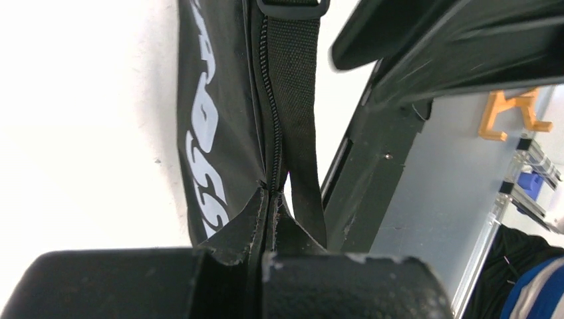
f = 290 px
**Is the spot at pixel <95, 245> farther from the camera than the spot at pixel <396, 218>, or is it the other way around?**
The spot at pixel <396, 218>.

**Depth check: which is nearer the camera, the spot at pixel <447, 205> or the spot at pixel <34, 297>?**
The spot at pixel <34, 297>.

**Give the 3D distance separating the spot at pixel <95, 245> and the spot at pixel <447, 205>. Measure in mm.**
630mm.

